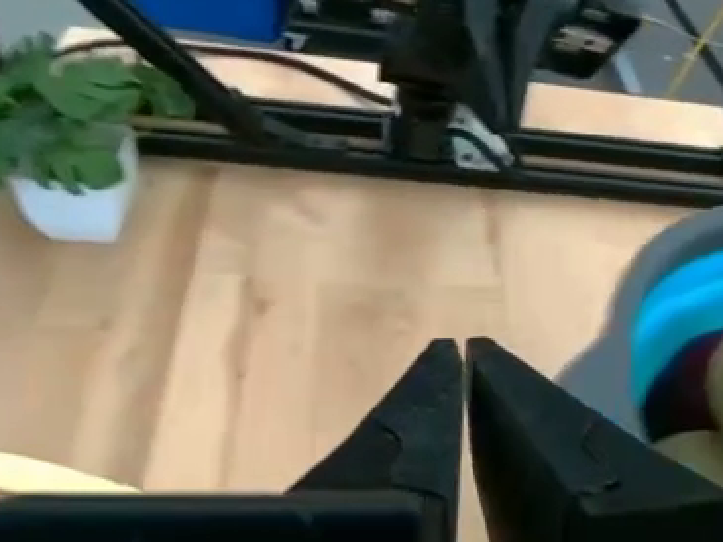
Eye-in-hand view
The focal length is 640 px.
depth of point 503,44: 12.8 inches.
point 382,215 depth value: 21.3 inches.
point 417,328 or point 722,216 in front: Point 722,216.
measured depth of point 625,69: 91.1 inches.
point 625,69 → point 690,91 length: 10.6 inches.
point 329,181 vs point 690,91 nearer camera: Point 329,181.
